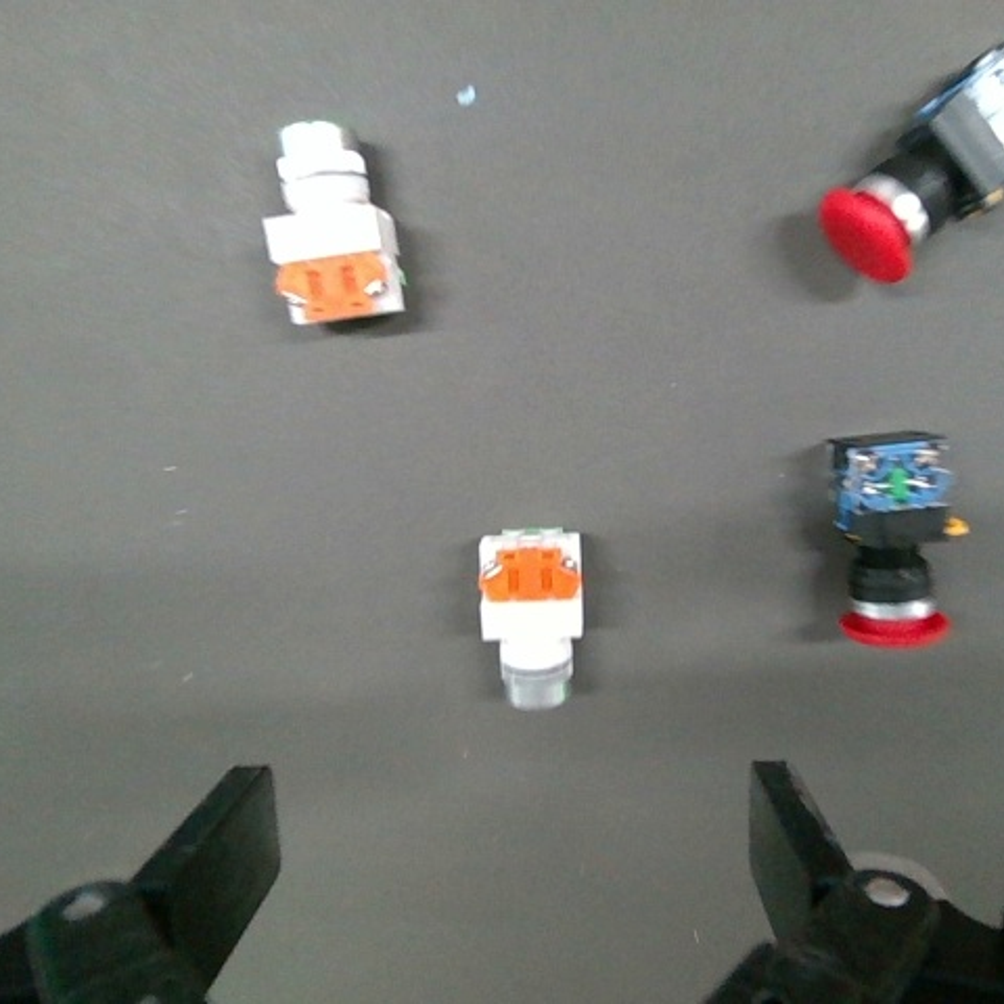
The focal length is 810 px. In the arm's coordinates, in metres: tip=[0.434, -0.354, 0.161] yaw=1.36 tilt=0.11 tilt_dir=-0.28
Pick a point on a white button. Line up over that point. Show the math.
White button: at (530, 607)
Spot straight below the gripper: (540, 614)
Error right in the image ~ -0.004 m
Error up in the image ~ 0.003 m
Image right, in the arm's axes = (cos(yaw), sin(yaw)) = (cos(1.36), sin(1.36)) = (0.209, 0.978)
Image up, in the arm's axes = (-sin(yaw), cos(yaw)) = (-0.978, 0.209)
Move = error right * image right + error up * image up = -0.004 * (0.209, 0.978) + 0.003 * (-0.978, 0.209) = (-0.004, -0.003) m
Goal = tip + move = (0.434, -0.354) + (-0.004, -0.003) = (0.430, -0.357) m
Length of the move = sqrt((-0.004)**2 + (-0.003)**2) = 0.005 m
Lined up before moving (within 0.02 m)? 0.005 < 0.02, so yes
